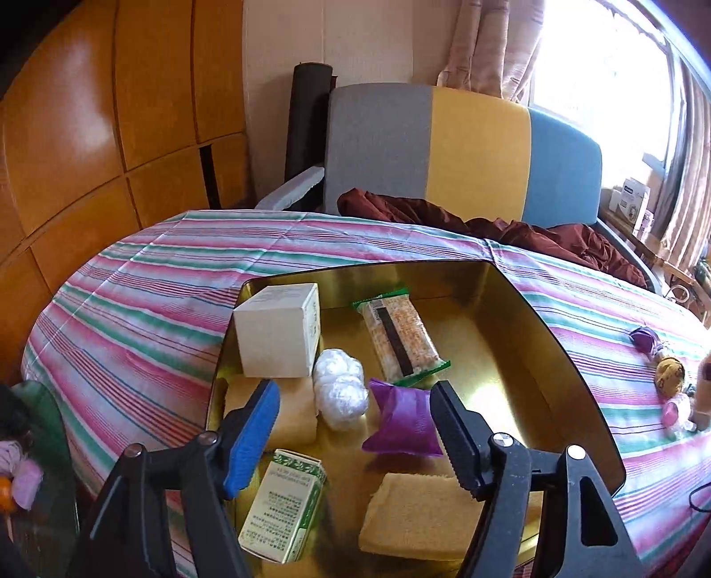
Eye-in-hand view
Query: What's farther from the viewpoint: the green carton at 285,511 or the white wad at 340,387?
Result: The white wad is more distant.
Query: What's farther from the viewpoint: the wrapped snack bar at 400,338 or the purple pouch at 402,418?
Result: The wrapped snack bar is more distant.
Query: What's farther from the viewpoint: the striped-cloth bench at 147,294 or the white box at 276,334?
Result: The striped-cloth bench is more distant.
